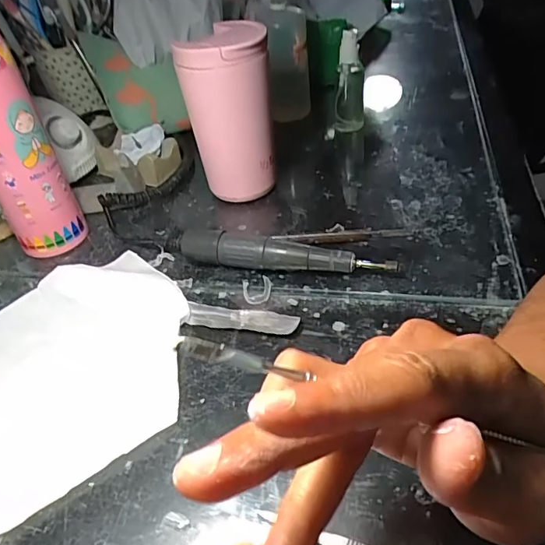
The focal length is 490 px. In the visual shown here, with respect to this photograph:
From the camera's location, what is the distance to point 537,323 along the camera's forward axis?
0.258 metres

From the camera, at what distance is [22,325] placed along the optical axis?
38.7 cm

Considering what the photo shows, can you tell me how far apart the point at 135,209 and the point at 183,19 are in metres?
0.236

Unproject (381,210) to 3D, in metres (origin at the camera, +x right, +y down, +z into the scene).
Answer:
(0.102, -0.058, 0.461)

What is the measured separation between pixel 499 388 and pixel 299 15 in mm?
529

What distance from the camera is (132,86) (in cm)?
58.5

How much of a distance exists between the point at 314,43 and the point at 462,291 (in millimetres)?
429

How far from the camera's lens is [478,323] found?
0.351 meters

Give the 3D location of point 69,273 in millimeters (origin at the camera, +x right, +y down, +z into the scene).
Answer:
(-167, 1, 406)

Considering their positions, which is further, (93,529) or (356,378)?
(93,529)

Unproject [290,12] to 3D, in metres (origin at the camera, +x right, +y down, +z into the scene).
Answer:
(0.021, -0.299, 0.568)

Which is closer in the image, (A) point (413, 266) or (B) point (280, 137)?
(A) point (413, 266)

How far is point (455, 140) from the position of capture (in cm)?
55.3

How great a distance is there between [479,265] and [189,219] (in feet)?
0.872

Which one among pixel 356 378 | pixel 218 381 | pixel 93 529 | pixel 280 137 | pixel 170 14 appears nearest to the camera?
pixel 356 378

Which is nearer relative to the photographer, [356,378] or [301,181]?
[356,378]

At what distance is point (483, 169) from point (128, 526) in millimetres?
440

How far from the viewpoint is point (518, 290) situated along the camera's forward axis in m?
0.369

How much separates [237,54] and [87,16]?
0.333 meters

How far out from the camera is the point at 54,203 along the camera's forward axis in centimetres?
44.0

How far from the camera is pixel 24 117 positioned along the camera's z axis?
396 mm

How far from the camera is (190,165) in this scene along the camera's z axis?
1.842 ft

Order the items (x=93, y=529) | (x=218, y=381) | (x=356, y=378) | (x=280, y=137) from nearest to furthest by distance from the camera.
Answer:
1. (x=356, y=378)
2. (x=93, y=529)
3. (x=218, y=381)
4. (x=280, y=137)
